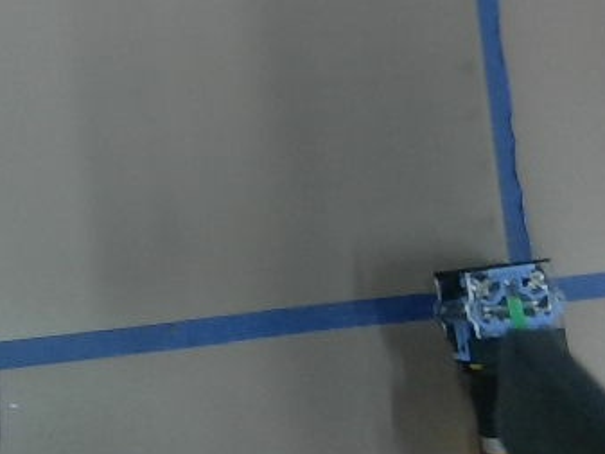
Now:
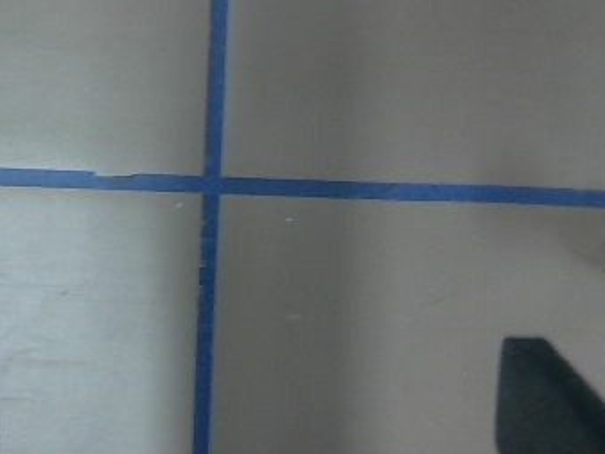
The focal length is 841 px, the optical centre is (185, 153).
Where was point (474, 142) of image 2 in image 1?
[277, 244]
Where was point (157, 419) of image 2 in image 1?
out of view
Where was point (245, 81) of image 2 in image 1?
out of view
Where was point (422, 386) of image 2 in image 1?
out of view
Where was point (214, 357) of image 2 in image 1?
out of view
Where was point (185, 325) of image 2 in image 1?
out of view
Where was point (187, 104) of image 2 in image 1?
out of view
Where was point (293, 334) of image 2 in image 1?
out of view
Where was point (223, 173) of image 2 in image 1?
out of view
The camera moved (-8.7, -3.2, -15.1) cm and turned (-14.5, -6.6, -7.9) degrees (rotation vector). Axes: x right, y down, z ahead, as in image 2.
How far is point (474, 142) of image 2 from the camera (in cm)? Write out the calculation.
Match in image 1: (277, 244)
Lens distortion: small
Without the rotation = (277, 244) rotated by (14.5, 6.6, 7.9) degrees = (378, 49)
Parallax in x = 378 - 474 = -96 px
Pixels from centre = 378 - 185 = 193 px
Depth = (focal length × move right - pixels from centre × move ahead) / parallax = (841 × (-8.7) - 193 × (-15.1)) / (-96) = (-7316.7 - (-2914.3)) / (-96) = -4402.4 / (-96) = 45.9 cm
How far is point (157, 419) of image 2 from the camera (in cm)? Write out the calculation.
Match in image 1: out of view, so can't triangulate
Depth ≈ 47.9 cm
